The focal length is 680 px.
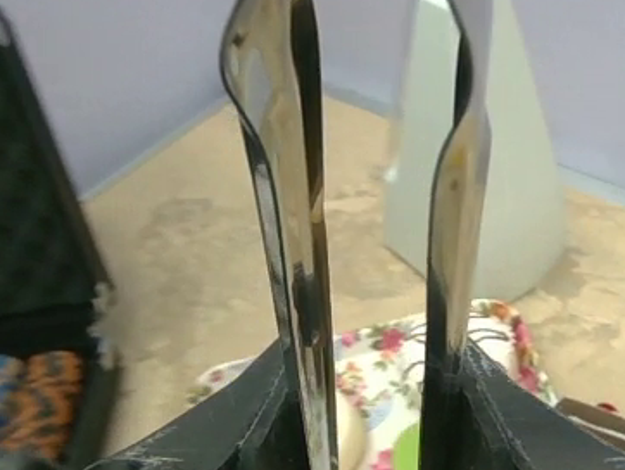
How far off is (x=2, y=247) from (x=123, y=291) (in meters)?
0.101

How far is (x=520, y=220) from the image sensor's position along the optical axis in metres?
0.407

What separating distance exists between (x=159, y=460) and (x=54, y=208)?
0.398 m

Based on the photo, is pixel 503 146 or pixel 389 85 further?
pixel 389 85

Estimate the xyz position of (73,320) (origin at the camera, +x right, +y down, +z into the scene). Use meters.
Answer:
(-0.159, 0.057, 0.469)

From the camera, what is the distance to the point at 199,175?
625mm

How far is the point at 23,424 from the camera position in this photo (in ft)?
1.335

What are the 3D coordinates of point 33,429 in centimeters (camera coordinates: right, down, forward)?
(-16.0, 11.2, 40.4)

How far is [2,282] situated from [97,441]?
0.132 meters

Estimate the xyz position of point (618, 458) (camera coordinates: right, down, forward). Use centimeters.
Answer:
(3.5, 2.6, 7.4)

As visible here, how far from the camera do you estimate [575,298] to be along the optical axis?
425 mm

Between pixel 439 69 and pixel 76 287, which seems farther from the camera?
pixel 76 287

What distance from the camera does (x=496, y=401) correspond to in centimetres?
9.6

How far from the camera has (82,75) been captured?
26.10 inches

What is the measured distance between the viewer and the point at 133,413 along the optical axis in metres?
0.451

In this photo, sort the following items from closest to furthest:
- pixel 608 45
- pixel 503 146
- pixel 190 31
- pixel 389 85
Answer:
pixel 503 146, pixel 608 45, pixel 389 85, pixel 190 31

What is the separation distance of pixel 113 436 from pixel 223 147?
29.8cm

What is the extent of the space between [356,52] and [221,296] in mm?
299

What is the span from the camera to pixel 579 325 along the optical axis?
1.346 ft

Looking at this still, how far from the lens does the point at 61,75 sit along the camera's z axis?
0.650m

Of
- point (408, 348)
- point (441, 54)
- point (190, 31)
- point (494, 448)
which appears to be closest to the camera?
point (494, 448)

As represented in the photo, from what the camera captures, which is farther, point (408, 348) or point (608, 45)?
point (608, 45)

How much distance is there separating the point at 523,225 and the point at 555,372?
9.1cm
